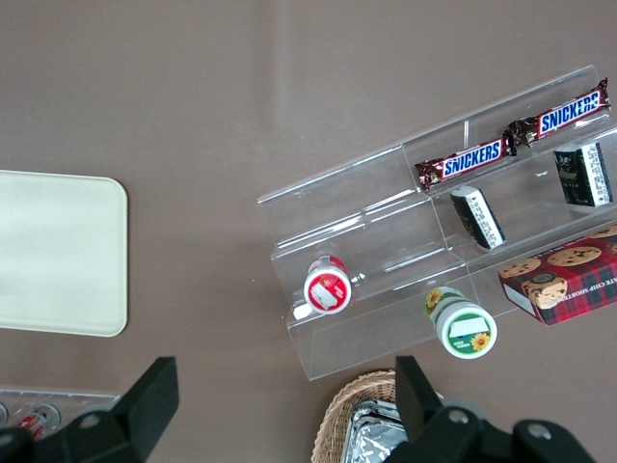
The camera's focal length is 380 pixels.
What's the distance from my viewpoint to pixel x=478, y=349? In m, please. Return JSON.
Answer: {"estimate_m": 0.345}
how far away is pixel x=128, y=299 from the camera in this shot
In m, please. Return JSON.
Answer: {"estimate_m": 0.614}
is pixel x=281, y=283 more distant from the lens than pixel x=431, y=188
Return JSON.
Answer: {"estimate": true}
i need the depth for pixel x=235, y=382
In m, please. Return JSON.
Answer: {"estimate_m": 0.627}
